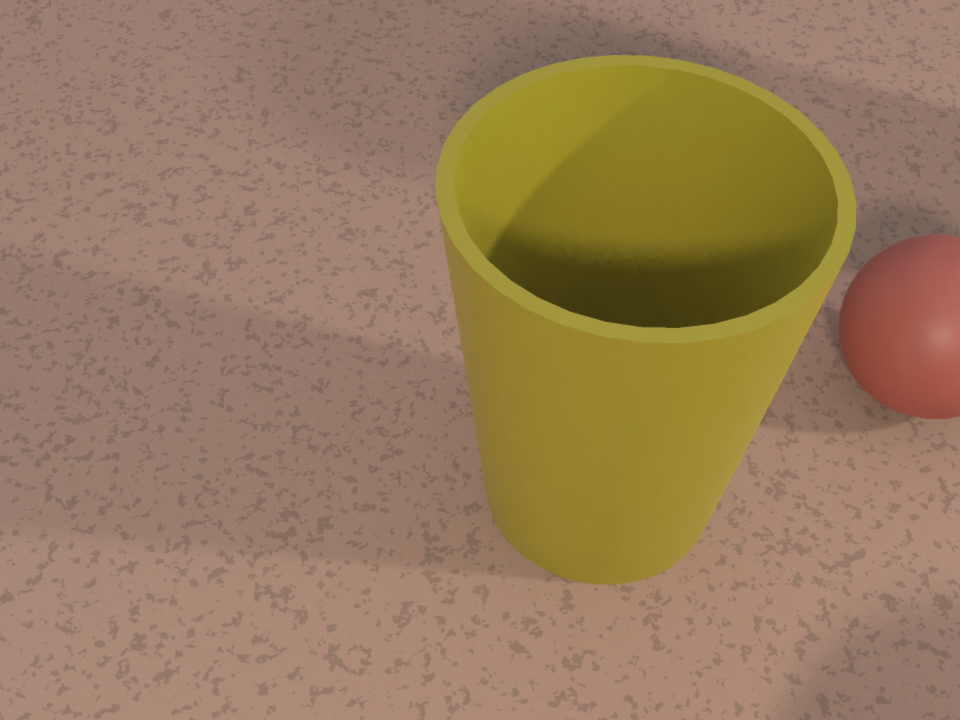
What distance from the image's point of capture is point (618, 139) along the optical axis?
253 millimetres

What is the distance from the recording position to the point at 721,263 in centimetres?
26.1

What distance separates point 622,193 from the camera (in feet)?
0.856

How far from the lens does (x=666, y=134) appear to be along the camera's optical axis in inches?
9.87

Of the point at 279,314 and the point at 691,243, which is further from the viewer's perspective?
the point at 279,314

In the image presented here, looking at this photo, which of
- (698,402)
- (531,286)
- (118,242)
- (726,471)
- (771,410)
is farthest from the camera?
(118,242)

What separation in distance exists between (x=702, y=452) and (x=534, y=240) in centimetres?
5.7

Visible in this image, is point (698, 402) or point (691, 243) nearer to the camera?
point (698, 402)

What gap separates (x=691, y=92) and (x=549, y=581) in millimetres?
101

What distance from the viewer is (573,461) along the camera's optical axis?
0.233 m

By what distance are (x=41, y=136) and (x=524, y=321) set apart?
203 millimetres

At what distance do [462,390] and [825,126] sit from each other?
5.39 inches

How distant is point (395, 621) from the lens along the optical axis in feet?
0.874

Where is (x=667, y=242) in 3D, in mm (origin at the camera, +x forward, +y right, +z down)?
(266, 37, -23)

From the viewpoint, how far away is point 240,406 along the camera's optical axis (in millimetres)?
301

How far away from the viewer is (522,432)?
0.235 metres

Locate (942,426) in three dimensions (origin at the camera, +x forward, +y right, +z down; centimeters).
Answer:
(30.1, 10.4, 1.5)
